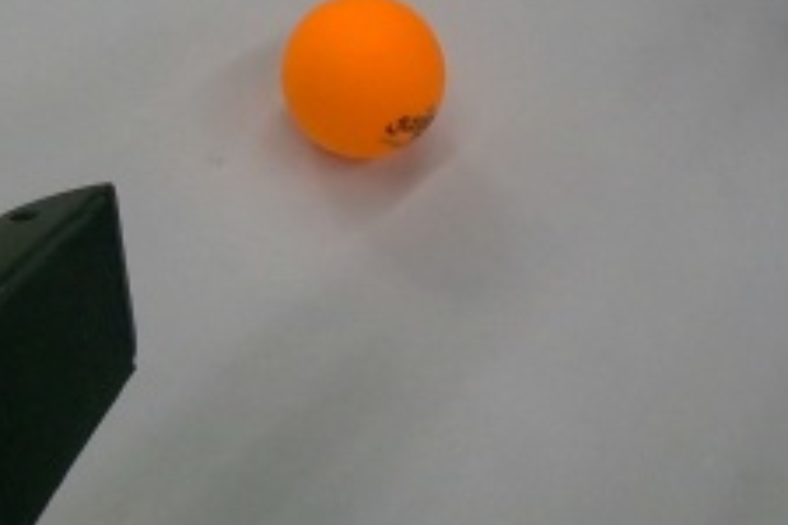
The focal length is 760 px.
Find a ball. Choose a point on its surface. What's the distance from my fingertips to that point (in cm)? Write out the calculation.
Where the fingertips would meet: pixel (491, 213), depth ≈ 11.2 cm
Ball: pixel (365, 75), depth ≈ 17.3 cm
Forward = object depth − fingertip depth = 17.3 − 11.2 = 6.1 cm
Right of the fingertips ≈ -2.3 cm
Down from the fingertips ≈ -3.0 cm
Distance = √(forward² + right² + down²) = √(6.1² + (-2.3)² + (-3.0)²) = 7.2 cm
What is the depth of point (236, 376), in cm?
16.4
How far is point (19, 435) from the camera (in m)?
0.071
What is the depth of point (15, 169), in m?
0.179
